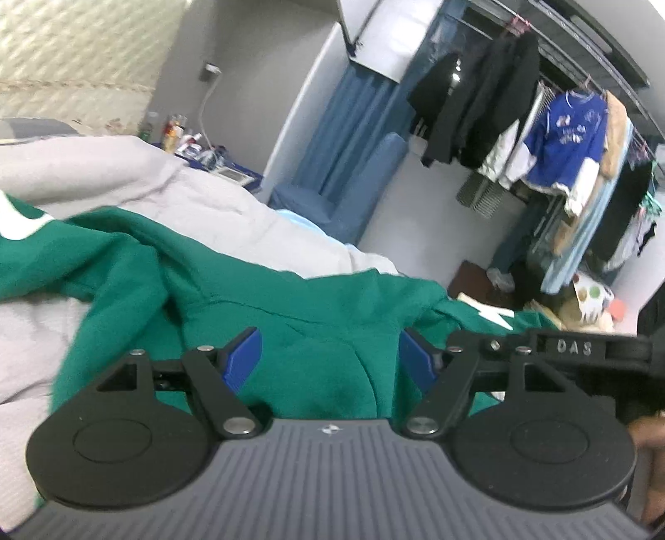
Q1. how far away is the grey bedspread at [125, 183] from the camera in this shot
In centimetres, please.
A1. Roughly 47.3 cm from the viewpoint.

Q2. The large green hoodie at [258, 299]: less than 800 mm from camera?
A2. yes

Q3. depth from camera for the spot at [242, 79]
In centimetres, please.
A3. Around 132.9 cm.

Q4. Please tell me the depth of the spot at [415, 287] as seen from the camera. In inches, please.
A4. It's about 20.9 in away.

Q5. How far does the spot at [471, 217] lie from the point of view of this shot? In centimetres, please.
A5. Estimated at 244.2 cm.

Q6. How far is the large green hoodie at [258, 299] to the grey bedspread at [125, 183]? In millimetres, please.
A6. Best guess: 373 mm.

